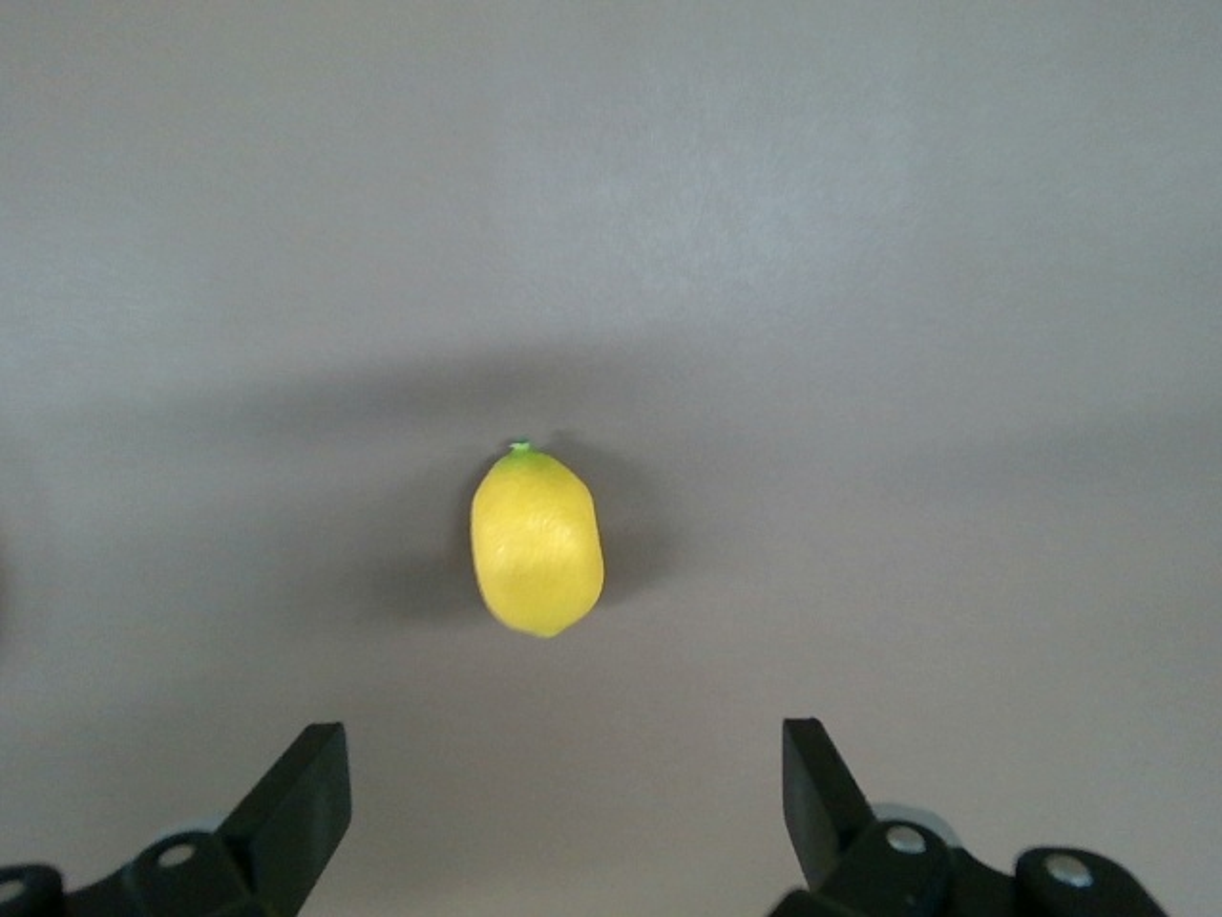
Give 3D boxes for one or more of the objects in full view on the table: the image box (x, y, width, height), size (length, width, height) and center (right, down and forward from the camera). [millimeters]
1. yellow lemon: [470, 441, 133, 195]; [83, 57, 54]; [-34, 37, 357] mm

